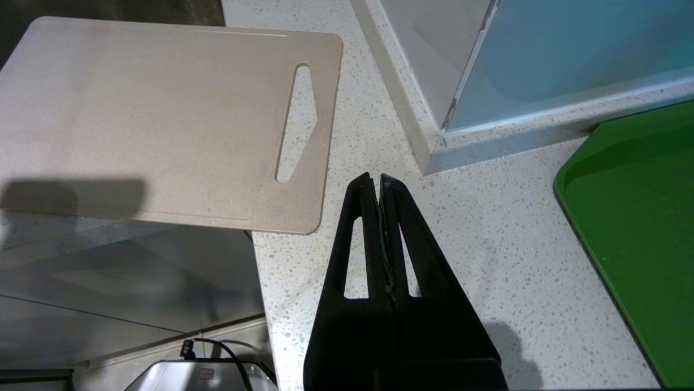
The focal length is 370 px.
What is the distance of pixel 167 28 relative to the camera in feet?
1.666

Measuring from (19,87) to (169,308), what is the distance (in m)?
0.479

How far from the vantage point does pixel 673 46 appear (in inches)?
14.36

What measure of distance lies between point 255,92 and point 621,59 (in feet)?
1.351

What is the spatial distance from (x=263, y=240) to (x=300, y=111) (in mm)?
176

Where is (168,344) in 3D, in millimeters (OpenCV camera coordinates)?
(-547, 456, 1083)

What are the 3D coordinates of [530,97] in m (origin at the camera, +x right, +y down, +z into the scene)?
(0.194, -0.103, 0.381)

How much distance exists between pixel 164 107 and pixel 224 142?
0.314ft

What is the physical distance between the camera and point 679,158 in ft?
1.616

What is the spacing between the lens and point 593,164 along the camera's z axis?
466 mm

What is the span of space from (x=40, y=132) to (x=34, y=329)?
42.8 centimetres

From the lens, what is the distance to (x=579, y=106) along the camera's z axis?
42.6 cm

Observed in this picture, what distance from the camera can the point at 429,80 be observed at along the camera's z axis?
15.45 inches

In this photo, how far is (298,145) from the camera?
0.446 m

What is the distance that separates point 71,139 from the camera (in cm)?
42.6

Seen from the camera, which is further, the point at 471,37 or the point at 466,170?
the point at 466,170

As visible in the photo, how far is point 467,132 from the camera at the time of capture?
0.409 meters

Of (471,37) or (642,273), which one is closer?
(471,37)

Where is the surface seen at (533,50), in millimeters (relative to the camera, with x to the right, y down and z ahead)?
(160, -125, 311)

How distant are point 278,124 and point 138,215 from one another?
19.2 centimetres
